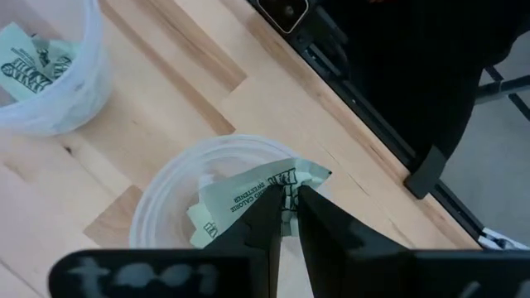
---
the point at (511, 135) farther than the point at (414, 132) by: 108.5 centimetres
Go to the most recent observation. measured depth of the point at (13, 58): 16.9 centimetres
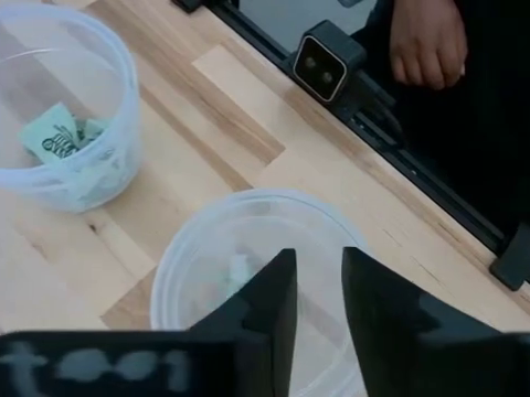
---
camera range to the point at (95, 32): 20.2 centimetres
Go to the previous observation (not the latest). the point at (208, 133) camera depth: 22.4 centimetres
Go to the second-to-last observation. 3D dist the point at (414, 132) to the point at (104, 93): 29.9 centimetres
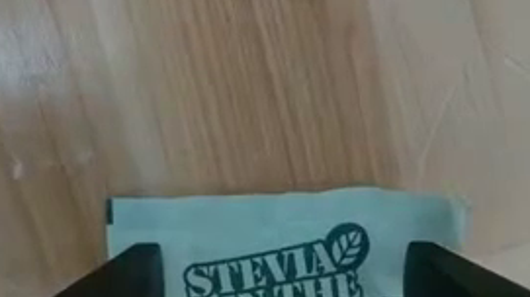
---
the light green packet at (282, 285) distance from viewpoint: 10.9 centimetres
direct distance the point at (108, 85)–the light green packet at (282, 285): 4.5 centimetres
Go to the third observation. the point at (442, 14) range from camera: 10.5 centimetres
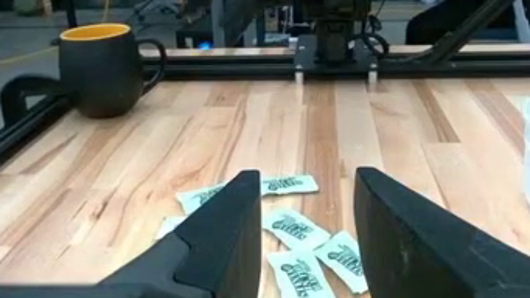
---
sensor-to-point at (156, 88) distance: 74.1 centimetres
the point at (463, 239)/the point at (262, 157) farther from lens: The point at (262, 157)
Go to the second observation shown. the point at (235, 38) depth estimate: 32.4 centimetres
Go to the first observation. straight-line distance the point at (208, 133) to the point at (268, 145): 9.3 centimetres
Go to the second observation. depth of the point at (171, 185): 26.7 centimetres
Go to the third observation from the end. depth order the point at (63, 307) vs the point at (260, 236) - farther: The point at (63, 307)
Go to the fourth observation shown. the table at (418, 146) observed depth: 53.6 centimetres
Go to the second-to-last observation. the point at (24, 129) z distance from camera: 9.7 centimetres
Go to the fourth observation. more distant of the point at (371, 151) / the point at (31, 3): The point at (31, 3)
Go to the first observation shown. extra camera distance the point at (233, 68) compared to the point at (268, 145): 9.2 centimetres
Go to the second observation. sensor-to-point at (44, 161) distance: 23.7 centimetres
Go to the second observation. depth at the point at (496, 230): 28.3 centimetres
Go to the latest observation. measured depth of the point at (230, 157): 53.3 centimetres
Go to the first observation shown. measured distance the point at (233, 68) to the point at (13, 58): 14.9 centimetres
